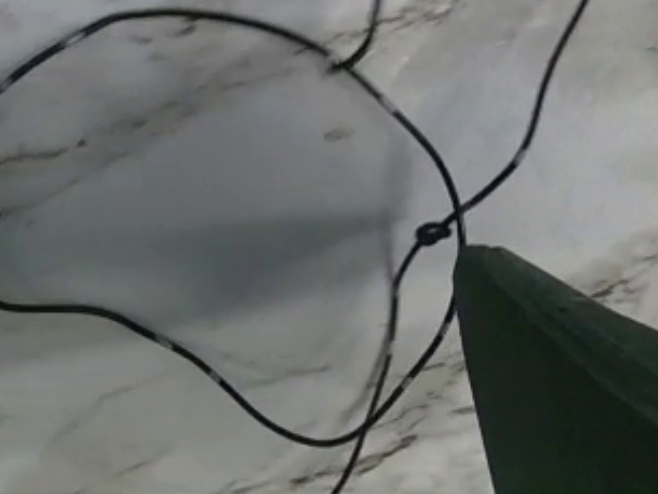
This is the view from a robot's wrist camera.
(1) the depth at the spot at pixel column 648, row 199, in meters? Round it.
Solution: 0.19 meters, roughly.
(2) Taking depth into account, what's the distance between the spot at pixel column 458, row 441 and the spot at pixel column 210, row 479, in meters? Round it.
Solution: Close to 0.06 meters.
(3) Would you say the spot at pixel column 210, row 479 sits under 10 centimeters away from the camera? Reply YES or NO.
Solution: NO
